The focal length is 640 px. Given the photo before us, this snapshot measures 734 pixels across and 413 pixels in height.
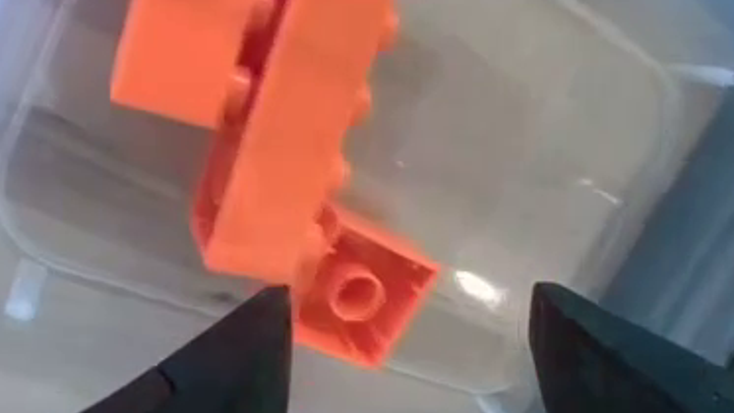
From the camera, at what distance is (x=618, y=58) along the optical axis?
0.632 ft

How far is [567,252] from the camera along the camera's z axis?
0.693 feet

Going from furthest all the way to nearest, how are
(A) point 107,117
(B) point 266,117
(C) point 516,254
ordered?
(C) point 516,254, (A) point 107,117, (B) point 266,117

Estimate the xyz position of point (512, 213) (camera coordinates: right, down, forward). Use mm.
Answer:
(45, 2, 197)

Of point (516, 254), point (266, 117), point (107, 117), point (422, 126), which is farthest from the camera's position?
point (516, 254)

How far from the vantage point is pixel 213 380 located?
0.235ft

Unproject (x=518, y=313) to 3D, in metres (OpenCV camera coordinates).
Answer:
(0.050, 0.035, 0.212)

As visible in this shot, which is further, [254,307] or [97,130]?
[97,130]

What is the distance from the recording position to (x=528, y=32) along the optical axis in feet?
0.58

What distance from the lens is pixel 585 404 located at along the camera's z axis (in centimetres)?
8.5

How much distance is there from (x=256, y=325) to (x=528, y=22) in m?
0.13

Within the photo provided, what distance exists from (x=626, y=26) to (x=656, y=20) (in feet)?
0.04

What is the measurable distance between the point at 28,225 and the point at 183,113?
5.8cm

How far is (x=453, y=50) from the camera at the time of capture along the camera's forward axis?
0.17 meters

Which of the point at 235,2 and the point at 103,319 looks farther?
the point at 103,319

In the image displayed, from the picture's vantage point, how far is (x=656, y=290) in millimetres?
214

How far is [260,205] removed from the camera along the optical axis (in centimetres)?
12.8

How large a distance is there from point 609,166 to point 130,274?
14.7 centimetres

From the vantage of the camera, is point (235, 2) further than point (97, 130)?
No

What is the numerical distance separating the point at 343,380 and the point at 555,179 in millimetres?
90

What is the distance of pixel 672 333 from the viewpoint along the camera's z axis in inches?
8.28

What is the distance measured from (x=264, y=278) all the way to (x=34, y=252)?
0.06 m

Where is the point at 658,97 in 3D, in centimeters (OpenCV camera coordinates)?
(9.2, -3.5, 20.3)
